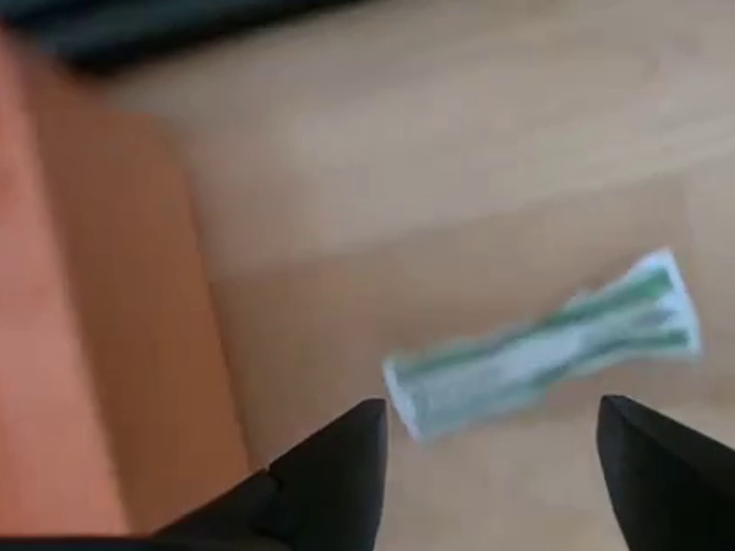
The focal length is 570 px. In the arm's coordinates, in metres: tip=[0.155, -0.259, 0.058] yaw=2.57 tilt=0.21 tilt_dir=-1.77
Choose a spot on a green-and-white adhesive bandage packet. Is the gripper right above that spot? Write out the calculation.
Green-and-white adhesive bandage packet: at (474, 378)
Spot straight below the gripper: (488, 349)
Error right in the image ≈ -0.003 m
Error up in the image ≈ -0.009 m
Image right, in the arm's axes = (cos(yaw), sin(yaw)) = (cos(2.57), sin(2.57)) = (-0.841, 0.541)
Image up, in the arm's axes = (-sin(yaw), cos(yaw)) = (-0.541, -0.841)
Move = error right × image right + error up × image up = -0.003 × (-0.841, 0.541) + (-0.009) × (-0.541, -0.841) = (0.007, 0.006) m
New position = tip + move = (0.155, -0.259) + (0.007, 0.006) = (0.162, -0.253) m
Length of the move = √(0.007² + 0.006²) = 0.009 m
Lined up (within 0.02 m)? 0.009 < 0.02, so yes
